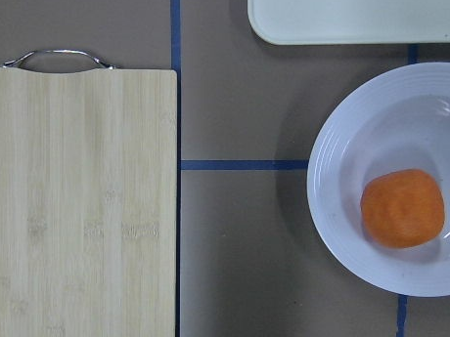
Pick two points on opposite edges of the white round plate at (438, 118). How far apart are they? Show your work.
True size ≈ 22.2 cm
Opposite edges: (410, 65), (410, 294)
Size in the image = 294 - 65 = 229 px
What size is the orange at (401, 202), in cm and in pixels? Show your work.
True size ≈ 7.2 cm
Opposite edges: (395, 172), (410, 246)
Size in the image = sqrt((410 - 395)^2 + (246 - 172)^2) = 76 px
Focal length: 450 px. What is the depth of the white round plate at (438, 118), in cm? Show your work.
Distance = focal length * true size / size in the image = 450 * 22.2 / 229 = 43.6 cm
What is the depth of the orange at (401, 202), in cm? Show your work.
Distance = focal length * true size / size in the image = 450 * 7.2 / 76 = 42.6 cm
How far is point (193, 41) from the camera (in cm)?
45.5
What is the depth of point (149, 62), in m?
0.456
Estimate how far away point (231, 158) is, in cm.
46.5
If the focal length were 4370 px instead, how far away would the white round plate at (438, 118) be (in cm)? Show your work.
Distance = focal length * true size / size in the image = 4370 * 22.2 / 229 = 423.6 cm
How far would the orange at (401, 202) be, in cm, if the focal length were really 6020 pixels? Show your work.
Distance = focal length * true size / size in the image = 6020 * 7.2 / 76 = 570.3 cm
